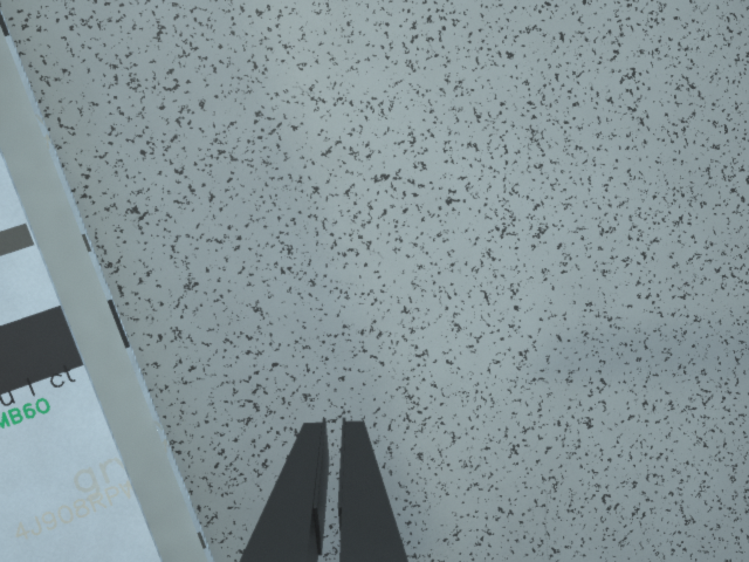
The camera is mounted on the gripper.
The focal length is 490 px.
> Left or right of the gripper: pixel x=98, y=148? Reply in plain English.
Pixel x=98, y=148 is positioned to the gripper's left.
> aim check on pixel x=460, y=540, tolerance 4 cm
no
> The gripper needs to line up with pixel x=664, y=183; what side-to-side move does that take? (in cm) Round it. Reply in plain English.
I need to move sideways to line up with pixel x=664, y=183, and the move is 12 cm to the right.
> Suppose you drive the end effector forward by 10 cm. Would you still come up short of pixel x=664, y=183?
no
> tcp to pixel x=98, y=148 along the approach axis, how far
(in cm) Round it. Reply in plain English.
In the pointing direction, the distance still to close between the jaws and pixel x=98, y=148 is 6 cm.
